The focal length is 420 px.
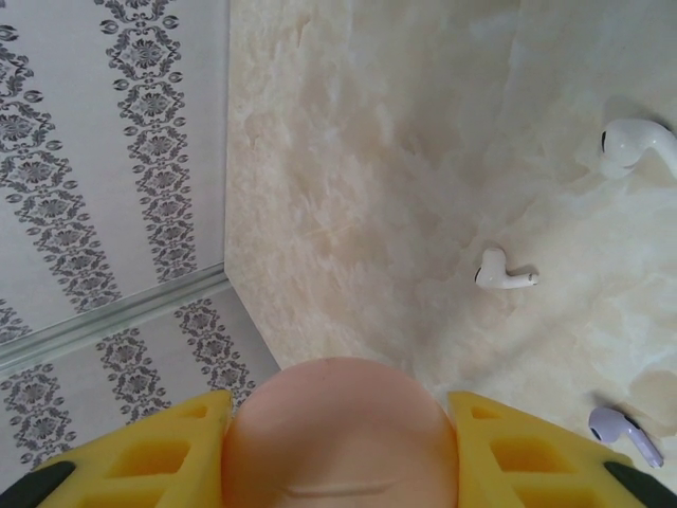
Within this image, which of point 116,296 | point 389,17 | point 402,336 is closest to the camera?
point 389,17

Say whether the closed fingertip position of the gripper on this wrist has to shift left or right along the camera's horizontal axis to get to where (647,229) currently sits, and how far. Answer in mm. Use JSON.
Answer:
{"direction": "right", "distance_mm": 121}

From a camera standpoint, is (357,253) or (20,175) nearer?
(357,253)

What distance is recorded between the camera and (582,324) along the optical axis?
19.9cm

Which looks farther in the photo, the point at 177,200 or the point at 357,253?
the point at 177,200

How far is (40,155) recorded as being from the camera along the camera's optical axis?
1.422ft

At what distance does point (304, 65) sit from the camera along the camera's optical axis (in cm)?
31.4

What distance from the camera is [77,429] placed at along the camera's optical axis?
623mm

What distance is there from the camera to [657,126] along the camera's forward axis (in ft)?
0.470

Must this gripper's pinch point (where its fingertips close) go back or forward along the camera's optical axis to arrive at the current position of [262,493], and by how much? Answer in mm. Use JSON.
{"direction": "back", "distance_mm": 19}

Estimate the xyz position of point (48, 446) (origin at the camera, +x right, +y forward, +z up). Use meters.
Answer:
(-0.426, 0.603, -0.275)

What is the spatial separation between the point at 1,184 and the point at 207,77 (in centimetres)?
24.6

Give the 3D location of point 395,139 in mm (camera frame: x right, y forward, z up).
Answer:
(35, 261, 75)

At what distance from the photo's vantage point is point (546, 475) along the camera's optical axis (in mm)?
61

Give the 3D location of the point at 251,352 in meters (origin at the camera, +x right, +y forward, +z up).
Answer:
(-0.158, 0.752, -0.171)

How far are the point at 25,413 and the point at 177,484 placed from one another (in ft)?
2.428

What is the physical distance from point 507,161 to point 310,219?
0.737ft

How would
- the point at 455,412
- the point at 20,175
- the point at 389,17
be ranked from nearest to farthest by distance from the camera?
the point at 455,412, the point at 389,17, the point at 20,175

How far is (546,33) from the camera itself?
6.55 inches

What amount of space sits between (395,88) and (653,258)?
0.159m

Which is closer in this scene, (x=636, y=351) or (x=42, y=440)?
(x=636, y=351)

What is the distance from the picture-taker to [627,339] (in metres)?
0.183

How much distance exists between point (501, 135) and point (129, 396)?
685 millimetres

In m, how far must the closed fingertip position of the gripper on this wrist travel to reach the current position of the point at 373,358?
0.307

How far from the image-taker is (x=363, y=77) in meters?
0.265

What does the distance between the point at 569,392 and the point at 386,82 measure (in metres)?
0.203

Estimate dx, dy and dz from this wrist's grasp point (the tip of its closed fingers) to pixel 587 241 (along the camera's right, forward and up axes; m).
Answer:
(0.110, 0.090, 0.043)
